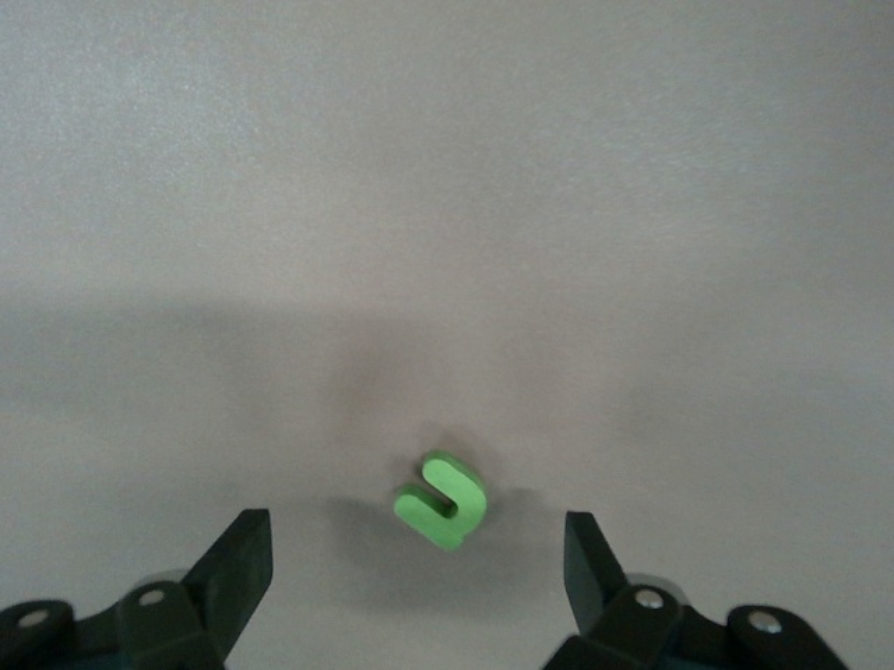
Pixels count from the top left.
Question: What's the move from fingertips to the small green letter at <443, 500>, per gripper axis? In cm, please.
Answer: Right by 0.8 cm, up by 1.2 cm and forward by 0.5 cm

